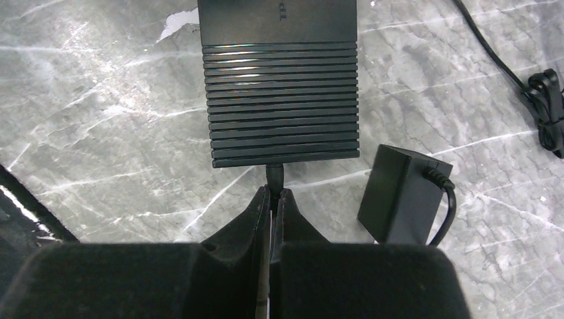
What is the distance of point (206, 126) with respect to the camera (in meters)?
0.154

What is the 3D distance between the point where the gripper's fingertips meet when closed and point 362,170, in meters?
0.056

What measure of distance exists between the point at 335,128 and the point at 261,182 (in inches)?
2.41

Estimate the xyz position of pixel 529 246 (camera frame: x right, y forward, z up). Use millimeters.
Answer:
(171, 202, -63)

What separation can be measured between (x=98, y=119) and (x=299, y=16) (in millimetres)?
113

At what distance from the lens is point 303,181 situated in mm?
169

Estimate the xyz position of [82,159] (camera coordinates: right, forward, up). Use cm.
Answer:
(-10.7, 15.0, -0.1)

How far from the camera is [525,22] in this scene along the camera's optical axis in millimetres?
164

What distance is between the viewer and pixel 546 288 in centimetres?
21.3

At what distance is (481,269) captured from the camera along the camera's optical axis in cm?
20.1

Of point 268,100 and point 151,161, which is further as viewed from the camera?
point 151,161

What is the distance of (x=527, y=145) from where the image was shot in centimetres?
18.3

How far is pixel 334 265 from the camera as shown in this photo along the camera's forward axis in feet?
0.105

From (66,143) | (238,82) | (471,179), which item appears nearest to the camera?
(238,82)

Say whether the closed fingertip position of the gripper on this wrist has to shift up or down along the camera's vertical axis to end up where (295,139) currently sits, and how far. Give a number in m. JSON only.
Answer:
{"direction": "up", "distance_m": 0.027}

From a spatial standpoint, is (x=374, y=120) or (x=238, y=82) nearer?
(x=238, y=82)

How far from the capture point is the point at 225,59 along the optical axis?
4.43 inches

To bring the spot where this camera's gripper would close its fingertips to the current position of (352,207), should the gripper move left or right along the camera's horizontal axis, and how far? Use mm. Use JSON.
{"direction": "right", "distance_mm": 46}

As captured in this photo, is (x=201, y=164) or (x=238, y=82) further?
(x=201, y=164)

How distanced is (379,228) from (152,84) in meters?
0.138

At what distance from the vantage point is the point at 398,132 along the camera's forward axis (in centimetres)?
16.9

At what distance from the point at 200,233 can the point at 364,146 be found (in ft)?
0.356

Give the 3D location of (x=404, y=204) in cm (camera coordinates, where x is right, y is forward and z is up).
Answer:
(5.8, 14.3, -2.3)

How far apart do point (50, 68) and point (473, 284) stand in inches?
11.37

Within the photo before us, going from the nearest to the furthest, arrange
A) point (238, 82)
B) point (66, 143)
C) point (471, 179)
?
point (238, 82)
point (66, 143)
point (471, 179)

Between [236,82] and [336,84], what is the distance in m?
0.041

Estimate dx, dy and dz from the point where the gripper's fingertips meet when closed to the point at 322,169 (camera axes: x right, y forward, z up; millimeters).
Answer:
(26, 19, 12)
